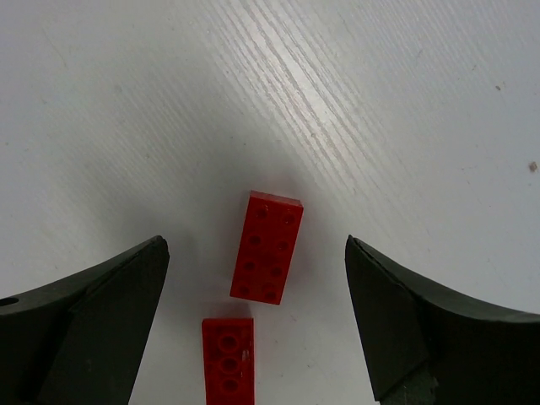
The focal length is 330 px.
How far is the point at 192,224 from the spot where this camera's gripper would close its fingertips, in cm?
7.3

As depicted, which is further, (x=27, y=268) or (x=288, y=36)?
(x=27, y=268)

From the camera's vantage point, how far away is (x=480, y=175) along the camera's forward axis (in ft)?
0.67

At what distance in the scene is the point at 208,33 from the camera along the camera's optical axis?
18.2 cm

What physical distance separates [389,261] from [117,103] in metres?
0.17

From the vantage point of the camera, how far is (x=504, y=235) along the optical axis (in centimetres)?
21.6

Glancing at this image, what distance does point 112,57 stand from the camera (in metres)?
0.18

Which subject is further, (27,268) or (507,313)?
(27,268)

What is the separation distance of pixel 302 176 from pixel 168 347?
150 millimetres

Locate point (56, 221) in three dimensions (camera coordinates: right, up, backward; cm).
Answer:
(-13.5, -0.9, -20.6)

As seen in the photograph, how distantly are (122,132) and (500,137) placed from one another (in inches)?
8.98

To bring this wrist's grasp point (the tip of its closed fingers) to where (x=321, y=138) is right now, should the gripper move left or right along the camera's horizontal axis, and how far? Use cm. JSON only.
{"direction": "right", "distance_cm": 3.7}

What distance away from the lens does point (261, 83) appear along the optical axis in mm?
189

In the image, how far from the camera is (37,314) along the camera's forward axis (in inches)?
2.63

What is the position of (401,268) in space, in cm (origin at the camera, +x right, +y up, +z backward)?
(4.1, -1.9, -10.4)

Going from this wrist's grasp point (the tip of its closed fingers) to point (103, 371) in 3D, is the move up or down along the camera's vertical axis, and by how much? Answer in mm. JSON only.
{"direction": "down", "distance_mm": 30}

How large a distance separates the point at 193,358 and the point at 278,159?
0.15 meters

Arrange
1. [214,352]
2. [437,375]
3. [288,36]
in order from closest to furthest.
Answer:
1. [437,375]
2. [288,36]
3. [214,352]

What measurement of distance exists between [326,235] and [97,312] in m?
0.15

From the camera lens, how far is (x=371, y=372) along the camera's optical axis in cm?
11.4

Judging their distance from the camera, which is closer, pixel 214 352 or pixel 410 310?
pixel 410 310

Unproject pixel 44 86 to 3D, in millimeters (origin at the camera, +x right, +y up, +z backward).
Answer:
(-129, 69, -187)

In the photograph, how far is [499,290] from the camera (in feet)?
0.74

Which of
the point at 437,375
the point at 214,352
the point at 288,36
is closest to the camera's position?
the point at 437,375

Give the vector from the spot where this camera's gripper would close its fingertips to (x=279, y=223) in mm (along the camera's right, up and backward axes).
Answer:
(12, 8, -39)

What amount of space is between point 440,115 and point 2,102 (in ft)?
0.84

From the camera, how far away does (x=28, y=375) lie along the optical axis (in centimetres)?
6.6
